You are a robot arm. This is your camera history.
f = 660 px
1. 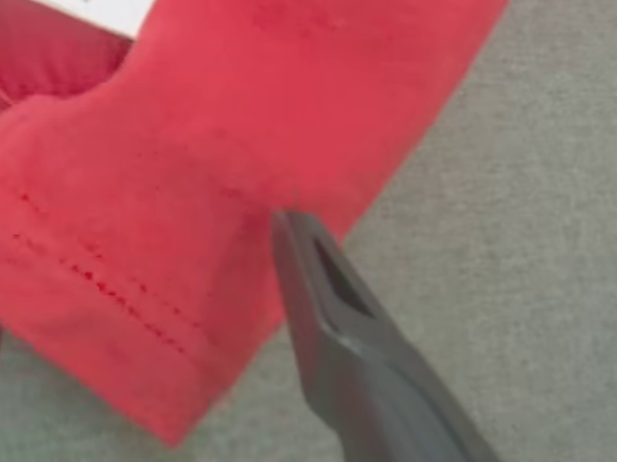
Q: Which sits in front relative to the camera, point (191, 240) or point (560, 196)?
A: point (191, 240)
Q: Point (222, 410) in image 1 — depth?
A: 0.127 meters
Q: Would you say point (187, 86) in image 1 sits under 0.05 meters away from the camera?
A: no
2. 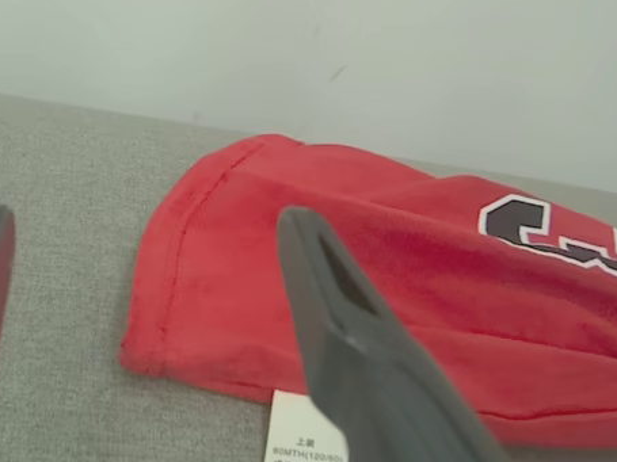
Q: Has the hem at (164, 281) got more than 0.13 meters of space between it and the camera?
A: yes
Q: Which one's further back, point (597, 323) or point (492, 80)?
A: point (492, 80)
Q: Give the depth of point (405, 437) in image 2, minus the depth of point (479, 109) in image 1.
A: -0.117 meters
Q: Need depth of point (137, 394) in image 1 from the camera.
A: 0.107 meters
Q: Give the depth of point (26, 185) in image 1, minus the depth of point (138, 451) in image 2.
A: -0.110 meters
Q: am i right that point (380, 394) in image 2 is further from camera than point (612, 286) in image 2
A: no
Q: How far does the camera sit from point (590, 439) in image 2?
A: 0.257 meters
